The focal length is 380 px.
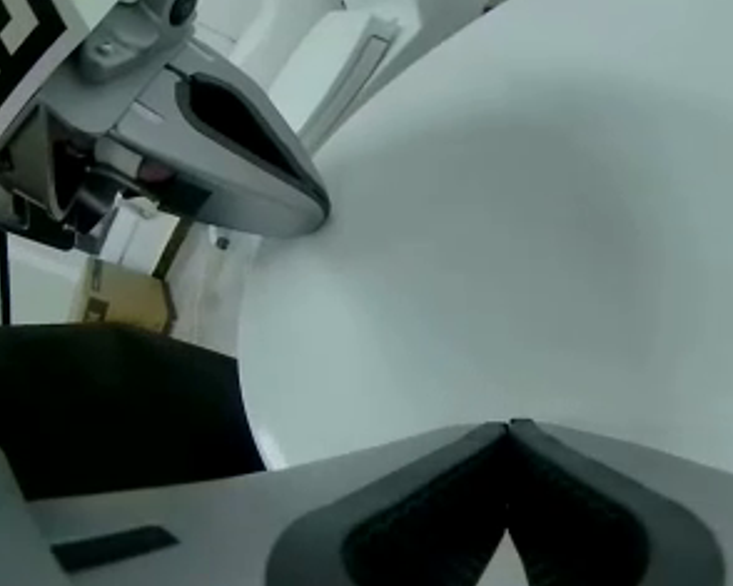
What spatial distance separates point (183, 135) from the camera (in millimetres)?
152

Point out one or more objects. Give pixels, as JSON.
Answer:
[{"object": "lid", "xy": [659, 248]}]

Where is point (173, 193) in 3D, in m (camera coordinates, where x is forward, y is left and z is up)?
(0.164, 0.085, 0.040)

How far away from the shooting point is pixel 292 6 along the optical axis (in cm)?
136.8

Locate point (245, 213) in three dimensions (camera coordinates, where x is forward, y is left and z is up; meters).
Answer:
(0.177, 0.056, 0.035)

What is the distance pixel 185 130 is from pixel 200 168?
0.060ft

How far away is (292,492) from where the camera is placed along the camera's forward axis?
3.14 inches

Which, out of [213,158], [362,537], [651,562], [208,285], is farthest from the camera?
[208,285]

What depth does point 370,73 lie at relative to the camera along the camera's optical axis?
721 mm

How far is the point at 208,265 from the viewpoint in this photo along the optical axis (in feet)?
7.421

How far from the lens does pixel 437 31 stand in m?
0.694

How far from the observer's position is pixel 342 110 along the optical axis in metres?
0.756

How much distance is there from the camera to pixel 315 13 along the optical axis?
1.424 m

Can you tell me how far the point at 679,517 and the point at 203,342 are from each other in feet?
7.290

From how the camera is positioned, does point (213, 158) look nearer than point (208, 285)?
Yes

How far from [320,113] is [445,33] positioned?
0.326 meters

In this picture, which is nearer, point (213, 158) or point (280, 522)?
point (280, 522)

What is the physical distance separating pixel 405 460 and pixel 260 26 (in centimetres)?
178.0
